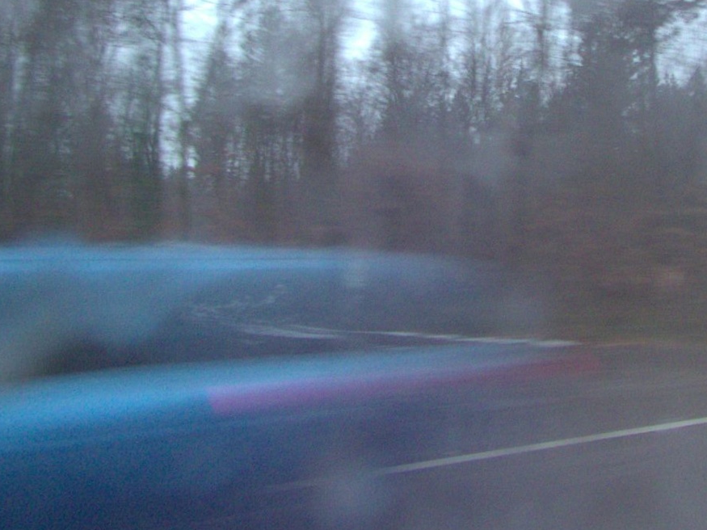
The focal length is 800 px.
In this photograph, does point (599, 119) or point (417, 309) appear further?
point (599, 119)

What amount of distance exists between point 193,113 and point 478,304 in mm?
59724

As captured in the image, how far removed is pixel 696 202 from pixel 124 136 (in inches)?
650

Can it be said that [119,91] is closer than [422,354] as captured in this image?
No

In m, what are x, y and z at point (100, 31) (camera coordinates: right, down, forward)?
(-6.07, -5.44, 19.48)

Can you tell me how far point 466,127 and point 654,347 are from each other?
34.7m

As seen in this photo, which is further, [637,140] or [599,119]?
[637,140]

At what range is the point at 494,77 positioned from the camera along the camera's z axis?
3083 cm

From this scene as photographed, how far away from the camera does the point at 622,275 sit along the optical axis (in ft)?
76.5

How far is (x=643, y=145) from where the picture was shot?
988 inches

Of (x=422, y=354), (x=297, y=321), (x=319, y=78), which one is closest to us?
(x=297, y=321)

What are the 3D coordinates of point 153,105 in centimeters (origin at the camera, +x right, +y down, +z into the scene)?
(-453, -351, 1842)

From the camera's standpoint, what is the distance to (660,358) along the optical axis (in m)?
3.89

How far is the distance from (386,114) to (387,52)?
1.96 meters

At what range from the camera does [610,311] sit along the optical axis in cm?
382

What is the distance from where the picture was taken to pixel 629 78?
1010 inches

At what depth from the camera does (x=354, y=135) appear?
24571 millimetres

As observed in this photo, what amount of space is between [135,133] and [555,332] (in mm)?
15877

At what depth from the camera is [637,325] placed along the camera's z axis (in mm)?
3910

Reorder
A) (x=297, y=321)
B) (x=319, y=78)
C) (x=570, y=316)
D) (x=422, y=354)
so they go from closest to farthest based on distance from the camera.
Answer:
(x=297, y=321), (x=422, y=354), (x=570, y=316), (x=319, y=78)

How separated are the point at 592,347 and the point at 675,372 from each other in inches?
24.0

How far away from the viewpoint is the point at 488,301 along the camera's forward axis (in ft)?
11.2

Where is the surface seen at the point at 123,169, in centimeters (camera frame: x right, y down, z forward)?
(-515, -209, 1828)
